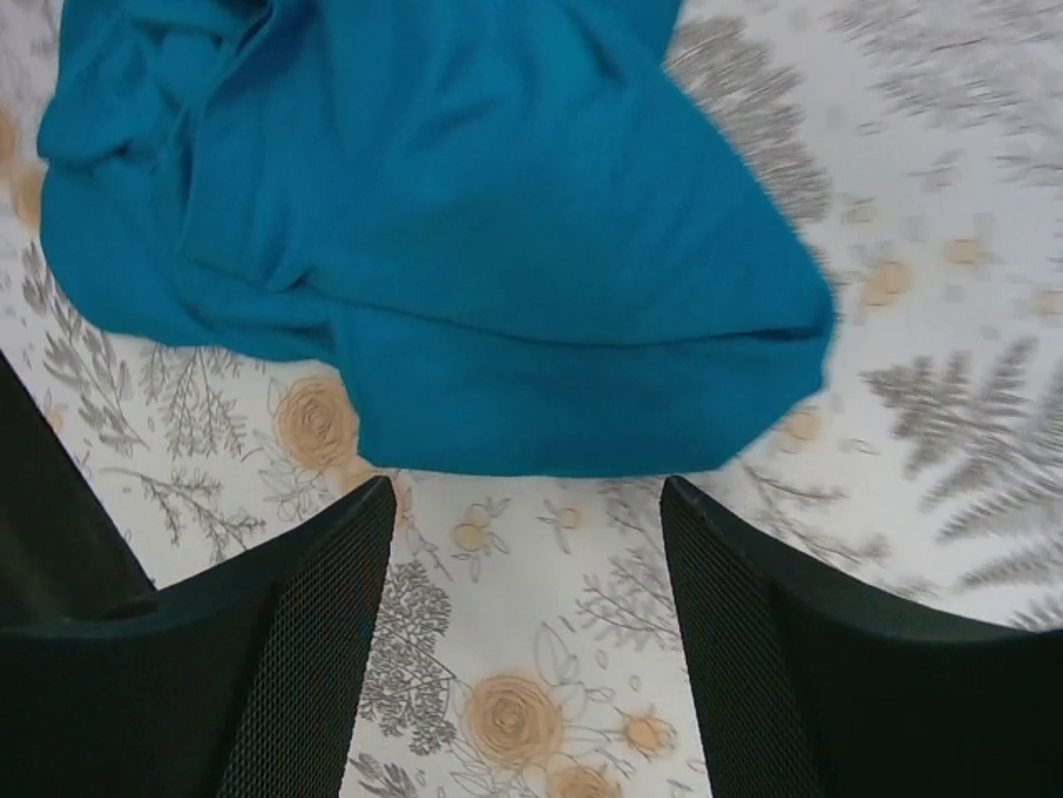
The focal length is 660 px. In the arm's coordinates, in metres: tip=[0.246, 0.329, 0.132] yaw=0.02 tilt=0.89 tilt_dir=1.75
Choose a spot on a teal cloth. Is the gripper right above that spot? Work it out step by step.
Teal cloth: pixel (467, 203)
Spot straight below the gripper: (578, 461)
Offset right in the picture ≈ -0.030 m
Offset up in the picture ≈ 0.084 m
Picture right, in the arm's axes = (cos(yaw), sin(yaw)) = (cos(0.02), sin(0.02)) = (1.000, 0.020)
Picture up, in the arm's axes = (-sin(yaw), cos(yaw)) = (-0.020, 1.000)
Move = offset right × picture right + offset up × picture up = -0.030 × (1.000, 0.020) + 0.084 × (-0.020, 1.000) = (-0.032, 0.083) m
Goal = tip + move = (0.246, 0.329) + (-0.032, 0.083) = (0.214, 0.412) m
Length of the move = √((-0.032)² + 0.083²) = 0.089 m
Lined up (within 0.02 m)? 0.089 ≥ 0.02, so no
